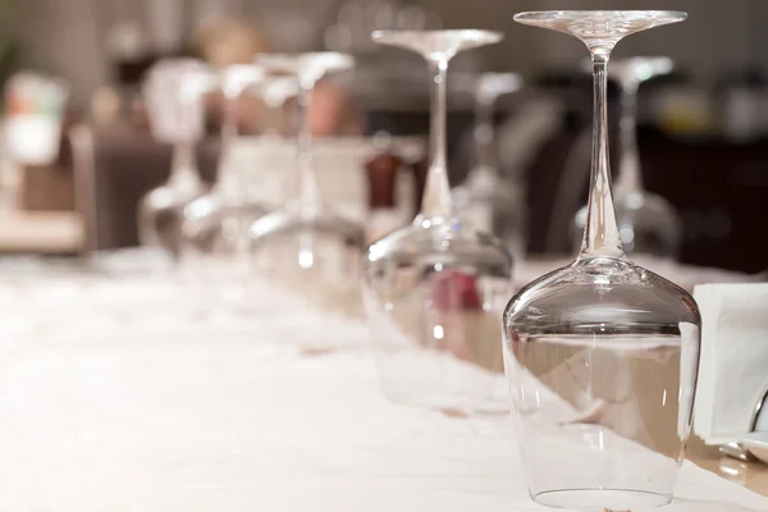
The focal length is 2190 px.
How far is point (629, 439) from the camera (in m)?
0.98
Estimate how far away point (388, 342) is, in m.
1.27
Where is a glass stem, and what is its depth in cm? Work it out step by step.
Pixel: (600, 179)
Edge pixels: (600, 54), (600, 256)
Span in pixels = 256 - 54 = 202 px
Real span ≈ 9.0 cm
Distance from the camera = focal length × real span / span in pixels = 2190 × 9.0 / 202 = 97.6 cm
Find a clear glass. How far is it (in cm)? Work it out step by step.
Pixel: (440, 275)
Edge pixels: (433, 33), (444, 410)
Span in pixels = √((444 - 433)² + (410 - 33)²) = 377 px
Real span ≈ 21.5 cm
Distance from the camera = focal length × real span / span in pixels = 2190 × 21.5 / 377 = 124.9 cm
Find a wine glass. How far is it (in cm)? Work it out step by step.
Pixel: (603, 341)
Edge pixels: (599, 14), (603, 510)
Span in pixels = √((603 - 599)² + (510 - 14)²) = 496 px
Real span ≈ 22.1 cm
Distance from the camera = focal length × real span / span in pixels = 2190 × 22.1 / 496 = 97.6 cm
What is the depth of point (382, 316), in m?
1.25
